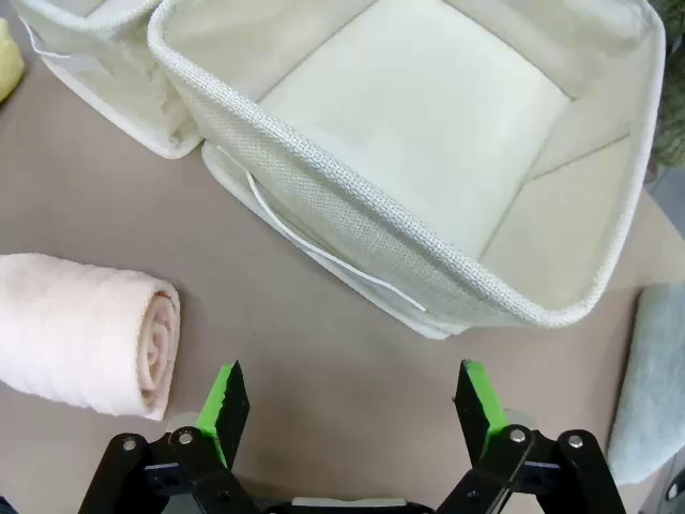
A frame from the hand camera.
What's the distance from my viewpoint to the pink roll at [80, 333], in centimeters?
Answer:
15.7 cm
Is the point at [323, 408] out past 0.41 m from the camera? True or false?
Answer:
False
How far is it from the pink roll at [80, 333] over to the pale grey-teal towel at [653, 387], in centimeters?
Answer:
39.2 cm
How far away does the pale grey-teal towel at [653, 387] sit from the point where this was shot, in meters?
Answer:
0.233 m
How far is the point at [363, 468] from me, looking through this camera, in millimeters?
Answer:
237 mm
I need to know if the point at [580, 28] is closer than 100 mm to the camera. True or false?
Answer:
False
